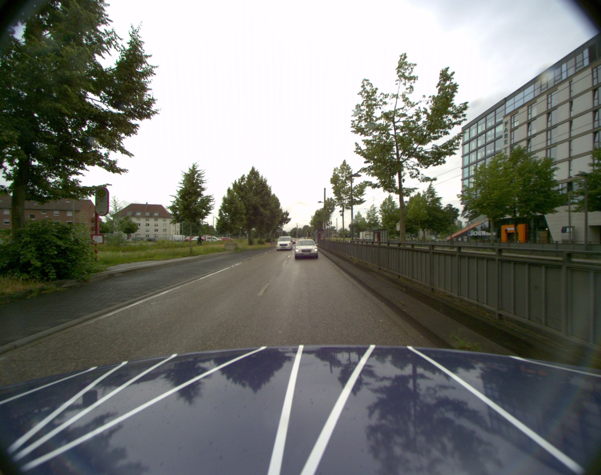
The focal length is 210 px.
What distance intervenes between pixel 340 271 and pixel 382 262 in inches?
138

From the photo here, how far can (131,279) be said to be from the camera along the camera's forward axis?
8.37 m

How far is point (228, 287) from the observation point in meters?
7.31

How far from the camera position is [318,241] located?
121ft

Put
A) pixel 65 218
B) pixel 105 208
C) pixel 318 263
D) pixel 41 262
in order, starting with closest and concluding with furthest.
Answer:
pixel 41 262
pixel 105 208
pixel 318 263
pixel 65 218

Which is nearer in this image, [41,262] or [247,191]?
[41,262]

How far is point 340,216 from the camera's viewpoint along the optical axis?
53.9 ft

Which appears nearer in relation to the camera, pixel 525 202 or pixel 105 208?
pixel 105 208

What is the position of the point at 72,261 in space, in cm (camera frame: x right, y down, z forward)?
(-721, 68, 663)

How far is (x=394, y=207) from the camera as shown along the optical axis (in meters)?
35.7

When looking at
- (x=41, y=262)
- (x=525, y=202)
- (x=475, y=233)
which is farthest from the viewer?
(x=475, y=233)

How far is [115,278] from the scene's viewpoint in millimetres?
8135

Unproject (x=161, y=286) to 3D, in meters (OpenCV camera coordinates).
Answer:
(-4.93, 1.64, 7.41)

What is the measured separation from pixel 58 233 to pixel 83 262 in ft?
3.79

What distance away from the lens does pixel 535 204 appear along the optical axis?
971 inches

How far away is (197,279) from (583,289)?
12.6 m

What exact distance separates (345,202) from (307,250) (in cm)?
475

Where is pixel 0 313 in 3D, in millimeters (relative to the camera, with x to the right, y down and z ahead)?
(-6647, 1618, 4663)

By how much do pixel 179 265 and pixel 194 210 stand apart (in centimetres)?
508

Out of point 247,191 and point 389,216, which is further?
point 389,216

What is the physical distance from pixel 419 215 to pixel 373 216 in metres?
19.8

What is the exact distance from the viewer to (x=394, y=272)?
18.9ft

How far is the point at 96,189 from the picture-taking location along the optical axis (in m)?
8.99
